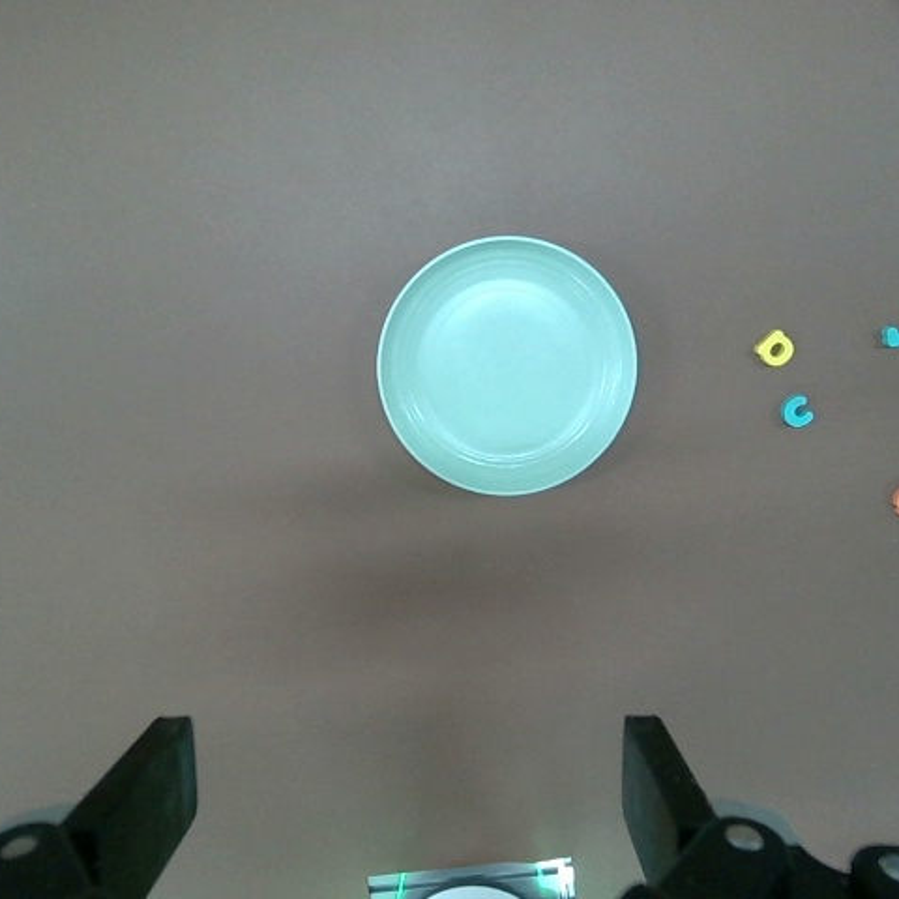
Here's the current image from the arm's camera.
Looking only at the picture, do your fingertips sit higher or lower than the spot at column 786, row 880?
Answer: higher
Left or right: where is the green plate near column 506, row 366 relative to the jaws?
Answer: right
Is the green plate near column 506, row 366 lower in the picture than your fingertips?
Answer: no
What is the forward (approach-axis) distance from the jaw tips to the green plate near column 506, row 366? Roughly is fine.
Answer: 42 cm
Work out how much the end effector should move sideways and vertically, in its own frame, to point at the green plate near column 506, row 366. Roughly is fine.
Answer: right: 5 cm / up: 10 cm
